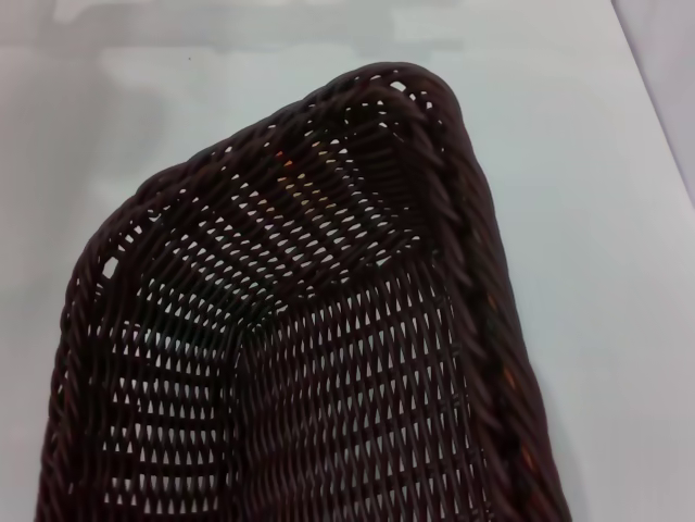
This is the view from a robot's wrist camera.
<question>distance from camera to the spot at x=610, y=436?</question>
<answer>0.38 meters</answer>
